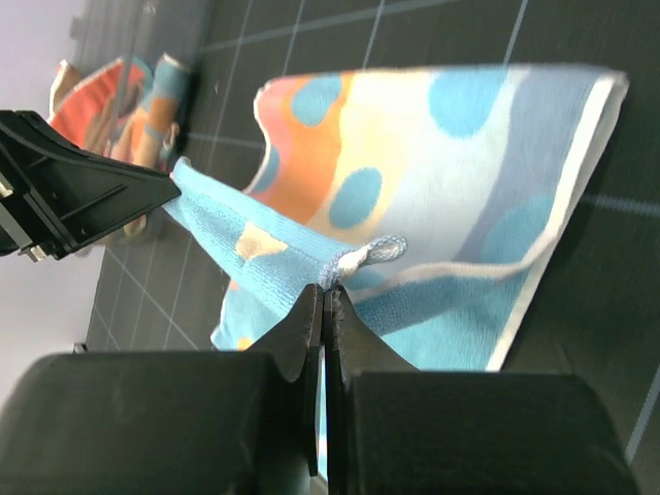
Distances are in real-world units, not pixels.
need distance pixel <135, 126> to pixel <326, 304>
53.0cm
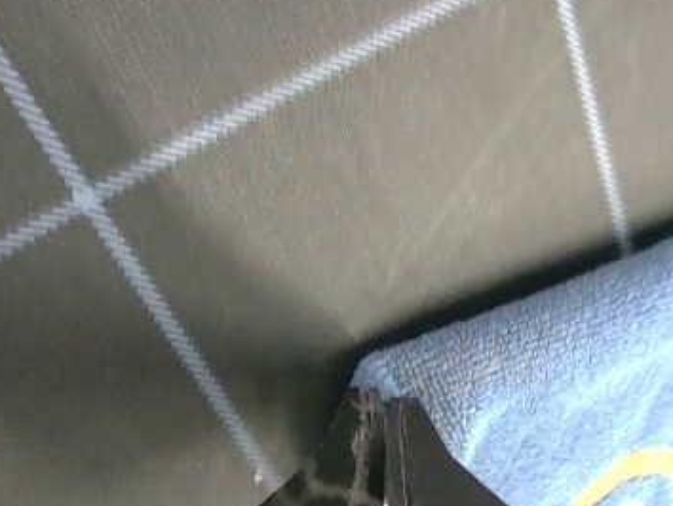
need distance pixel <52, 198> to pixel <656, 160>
13.9cm
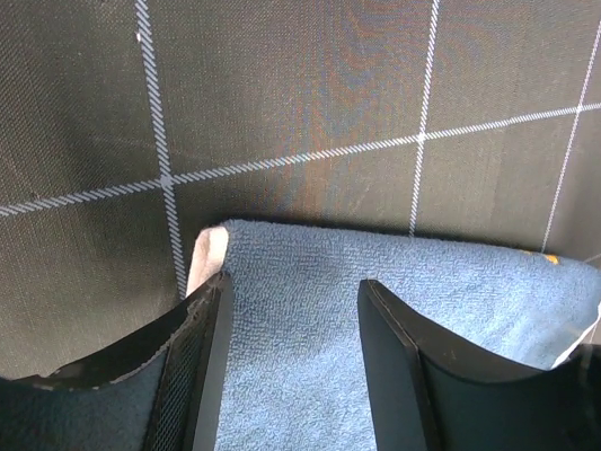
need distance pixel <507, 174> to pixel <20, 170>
20.6cm
